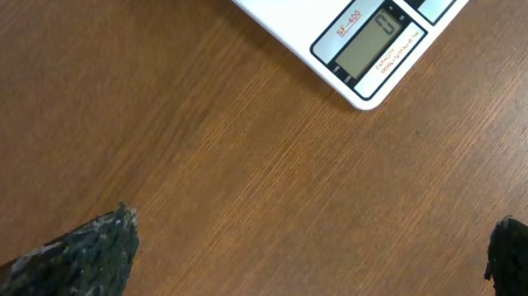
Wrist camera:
[request] What is the depth gap between the gripper fingertips and the scale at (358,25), along the approach direction only? Tell me briefly.
[reply] Estimated 7.7 inches.
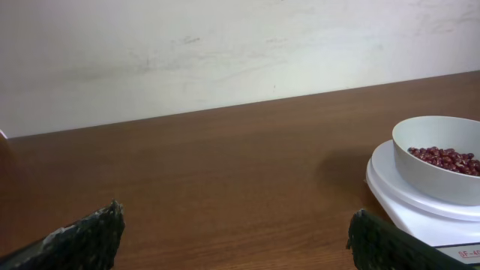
[request] What is the depth gap between the gripper fingertips and the white scale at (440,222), along the approach direction only? Tell me briefly.
[reply] Estimated 4.5 inches.
